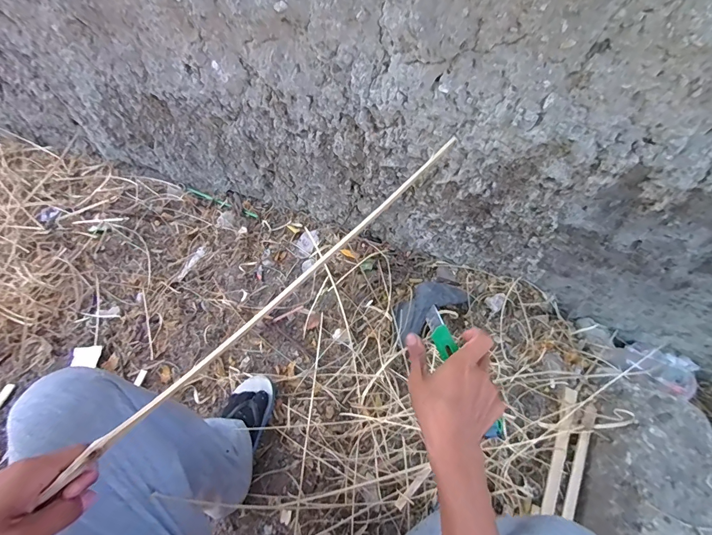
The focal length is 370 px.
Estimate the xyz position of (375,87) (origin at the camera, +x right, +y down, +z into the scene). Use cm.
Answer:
(3.5, -32.0, 66.4)

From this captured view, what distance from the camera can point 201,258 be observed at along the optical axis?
101.5 cm

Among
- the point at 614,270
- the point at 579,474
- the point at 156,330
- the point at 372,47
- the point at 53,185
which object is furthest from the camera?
the point at 53,185

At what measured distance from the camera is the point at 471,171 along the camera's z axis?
28.65 inches

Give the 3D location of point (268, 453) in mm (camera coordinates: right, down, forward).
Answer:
(-187, 399, 798)

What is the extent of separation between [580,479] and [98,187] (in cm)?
140.2

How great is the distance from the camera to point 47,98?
1.008 metres

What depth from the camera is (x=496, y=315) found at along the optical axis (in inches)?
35.06

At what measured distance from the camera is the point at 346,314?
0.926 meters

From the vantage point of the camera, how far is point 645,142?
594 millimetres

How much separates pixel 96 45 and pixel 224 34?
1.130 ft

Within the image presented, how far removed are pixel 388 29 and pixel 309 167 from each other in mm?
350

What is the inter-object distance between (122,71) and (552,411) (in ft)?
3.930

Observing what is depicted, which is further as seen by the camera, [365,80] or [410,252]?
[410,252]

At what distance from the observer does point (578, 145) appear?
2.041 feet

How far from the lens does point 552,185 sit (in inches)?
27.37

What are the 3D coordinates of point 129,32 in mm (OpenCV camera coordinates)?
(-466, -482, 767)

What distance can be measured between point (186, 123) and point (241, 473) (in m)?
0.793

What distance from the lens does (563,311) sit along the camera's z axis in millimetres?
948

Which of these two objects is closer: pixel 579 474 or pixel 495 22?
pixel 495 22

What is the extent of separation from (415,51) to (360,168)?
27.1 centimetres

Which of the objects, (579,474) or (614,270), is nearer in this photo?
(579,474)

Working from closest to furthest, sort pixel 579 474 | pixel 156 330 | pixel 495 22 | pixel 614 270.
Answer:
1. pixel 495 22
2. pixel 579 474
3. pixel 614 270
4. pixel 156 330
